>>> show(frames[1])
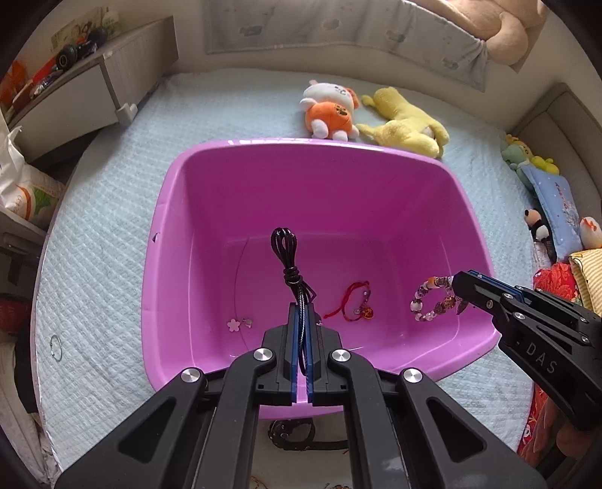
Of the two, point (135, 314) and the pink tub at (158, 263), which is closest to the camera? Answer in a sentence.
Point (135, 314) and the pink tub at (158, 263) differ in depth, and the closer of them is the pink tub at (158, 263).
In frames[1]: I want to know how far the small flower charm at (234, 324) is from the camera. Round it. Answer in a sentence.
The distance from the camera to the small flower charm at (234, 324) is 0.32 m.
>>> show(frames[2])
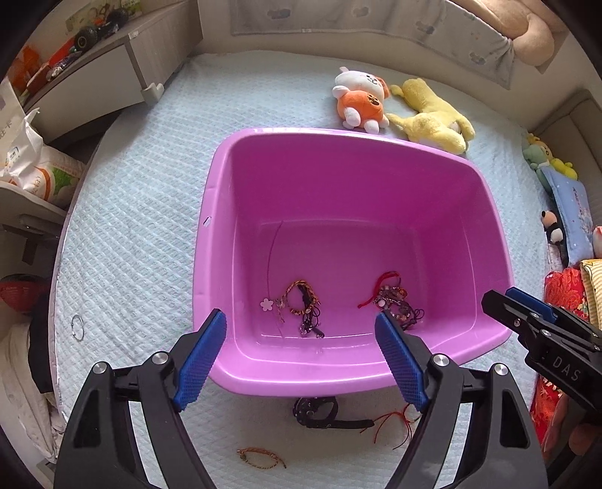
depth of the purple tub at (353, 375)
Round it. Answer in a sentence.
In this image, the depth of the purple tub at (353, 375) is roughly 0.16 m.
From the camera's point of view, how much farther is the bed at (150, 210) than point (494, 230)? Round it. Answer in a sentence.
Compared with point (494, 230), the bed at (150, 210) is farther from the lens by 0.14 m.
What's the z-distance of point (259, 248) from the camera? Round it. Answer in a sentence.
Looking through the camera, point (259, 248) is about 0.37 m away.
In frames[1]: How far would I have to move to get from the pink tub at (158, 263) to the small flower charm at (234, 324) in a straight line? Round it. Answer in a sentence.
The distance from the pink tub at (158, 263) to the small flower charm at (234, 324) is 0.19 m.
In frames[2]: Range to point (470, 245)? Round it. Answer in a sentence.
The image puts point (470, 245) at a depth of 0.28 m.
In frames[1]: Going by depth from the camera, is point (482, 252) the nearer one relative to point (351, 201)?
Yes.
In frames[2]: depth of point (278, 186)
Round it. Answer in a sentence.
Point (278, 186) appears at a camera distance of 0.30 m.
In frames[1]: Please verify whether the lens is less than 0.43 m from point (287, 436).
Yes.
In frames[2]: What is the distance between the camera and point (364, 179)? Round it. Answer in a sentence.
Looking through the camera, point (364, 179) is about 0.30 m away.
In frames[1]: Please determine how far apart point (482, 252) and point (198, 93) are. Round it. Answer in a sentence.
The 3D distance between point (482, 252) and point (198, 93) comes to 0.78 m.
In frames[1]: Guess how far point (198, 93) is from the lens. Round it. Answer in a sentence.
Relative to the camera, point (198, 93) sits at a depth of 0.53 m.
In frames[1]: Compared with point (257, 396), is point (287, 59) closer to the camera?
No.
